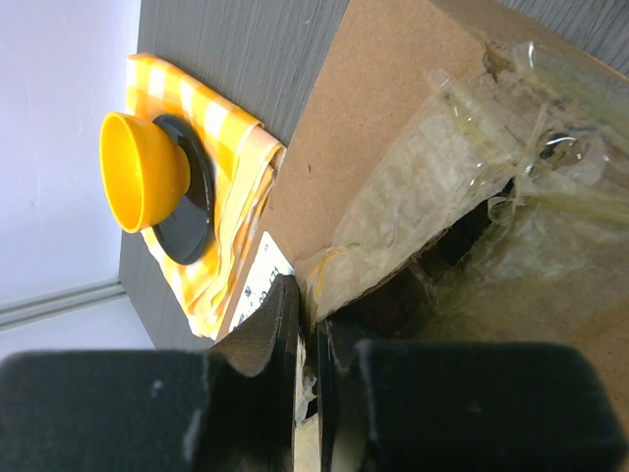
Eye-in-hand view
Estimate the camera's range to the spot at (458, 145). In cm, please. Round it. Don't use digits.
Eight centimetres
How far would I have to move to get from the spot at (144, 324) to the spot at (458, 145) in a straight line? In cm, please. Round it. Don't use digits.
Sixty-three centimetres
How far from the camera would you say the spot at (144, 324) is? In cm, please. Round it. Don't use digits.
Sixty-one centimetres
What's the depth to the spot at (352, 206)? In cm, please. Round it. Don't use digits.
Eleven centimetres
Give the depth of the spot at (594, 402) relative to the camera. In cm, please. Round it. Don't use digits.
Three centimetres
